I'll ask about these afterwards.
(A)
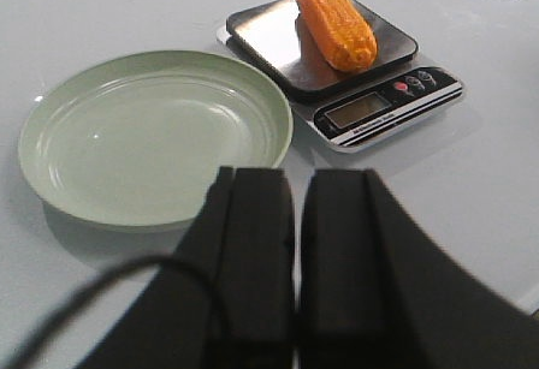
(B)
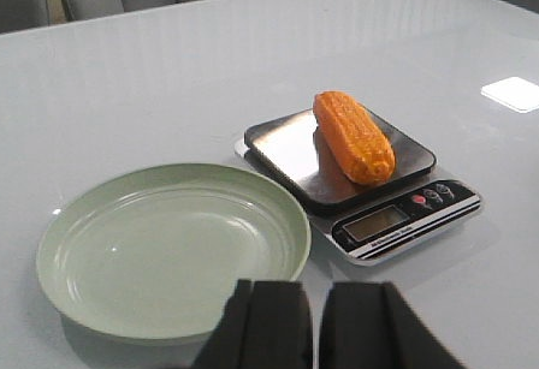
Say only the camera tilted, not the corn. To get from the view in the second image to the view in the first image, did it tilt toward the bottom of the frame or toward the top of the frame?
Toward the bottom of the frame

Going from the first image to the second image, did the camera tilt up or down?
Up

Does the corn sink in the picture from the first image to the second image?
Yes

